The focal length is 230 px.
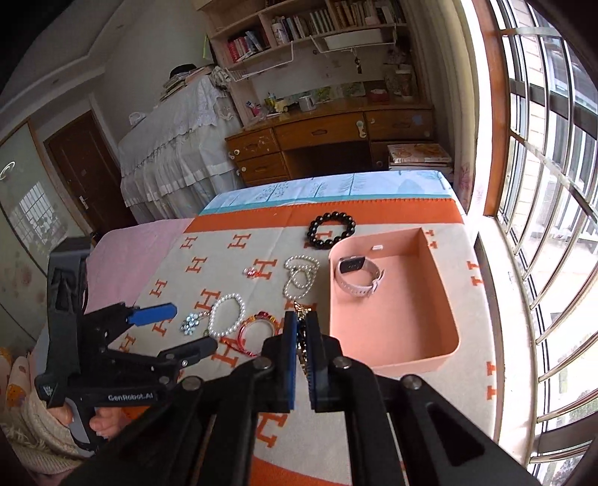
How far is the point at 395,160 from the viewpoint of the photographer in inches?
29.74

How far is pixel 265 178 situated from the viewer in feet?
4.496

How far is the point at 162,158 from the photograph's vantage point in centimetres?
140.8

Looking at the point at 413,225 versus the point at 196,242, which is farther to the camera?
the point at 196,242

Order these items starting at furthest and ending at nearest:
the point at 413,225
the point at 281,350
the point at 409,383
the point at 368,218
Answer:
the point at 368,218 > the point at 413,225 > the point at 281,350 > the point at 409,383

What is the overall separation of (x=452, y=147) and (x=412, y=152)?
0.194m

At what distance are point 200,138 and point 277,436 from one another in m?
1.541

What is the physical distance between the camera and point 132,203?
1.867 m

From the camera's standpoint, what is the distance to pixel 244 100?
4.295 feet

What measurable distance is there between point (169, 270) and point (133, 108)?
2182 millimetres

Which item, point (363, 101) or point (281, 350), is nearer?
point (281, 350)

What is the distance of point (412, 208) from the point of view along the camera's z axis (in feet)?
1.245

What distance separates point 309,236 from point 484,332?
12.29 inches

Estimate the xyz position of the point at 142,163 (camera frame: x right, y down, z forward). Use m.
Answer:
(-1.401, -0.842, 1.556)

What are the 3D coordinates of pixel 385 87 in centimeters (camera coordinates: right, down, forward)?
(56.3, -112.4, 112.1)

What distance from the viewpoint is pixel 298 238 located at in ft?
1.362

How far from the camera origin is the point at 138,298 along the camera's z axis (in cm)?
44.2

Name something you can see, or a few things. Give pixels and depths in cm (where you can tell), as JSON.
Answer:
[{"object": "pink watch", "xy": [358, 276], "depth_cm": 31.0}, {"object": "wooden desk", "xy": [329, 138], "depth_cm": 106.0}, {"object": "gold hair comb", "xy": [301, 338]}, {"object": "box", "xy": [444, 299], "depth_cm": 20.8}]
